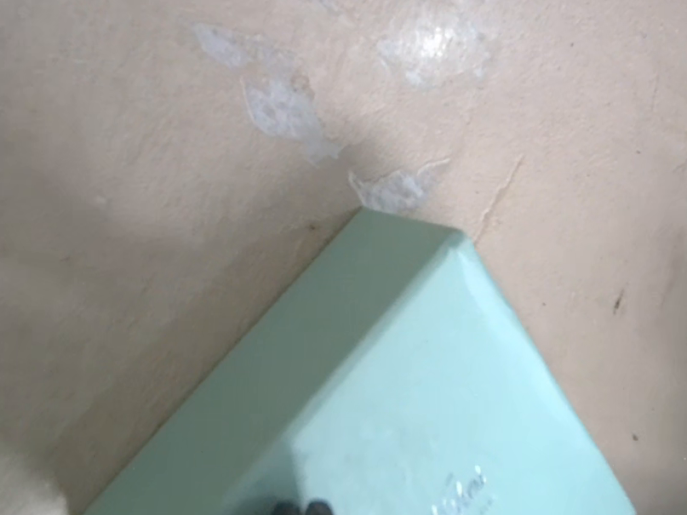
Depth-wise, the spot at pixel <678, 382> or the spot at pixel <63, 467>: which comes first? spot at pixel <63, 467>
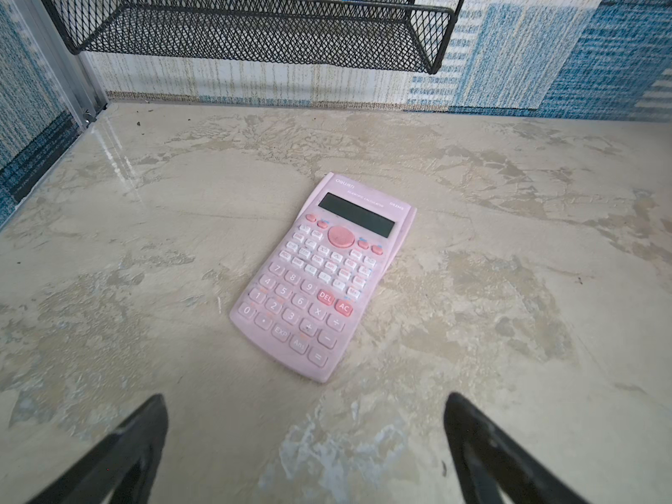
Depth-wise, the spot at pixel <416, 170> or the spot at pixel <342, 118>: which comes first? spot at pixel <416, 170>
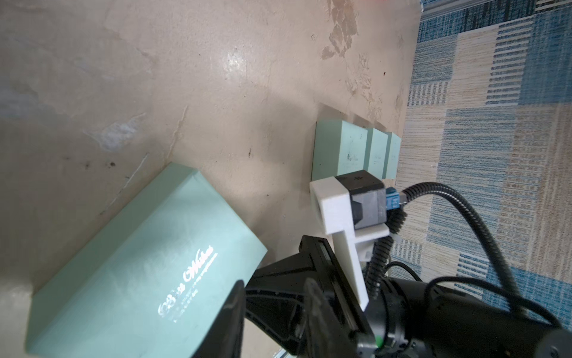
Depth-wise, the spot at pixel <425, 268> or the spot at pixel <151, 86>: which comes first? spot at pixel <151, 86>
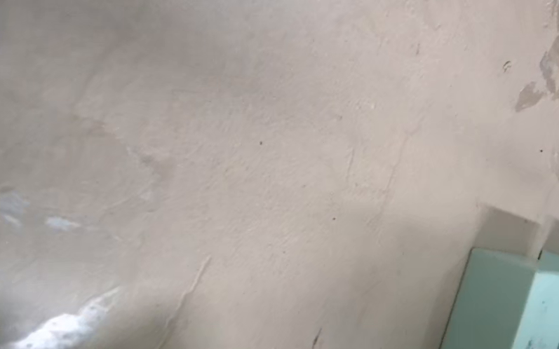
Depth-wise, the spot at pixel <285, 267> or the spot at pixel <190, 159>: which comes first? spot at pixel <190, 159>
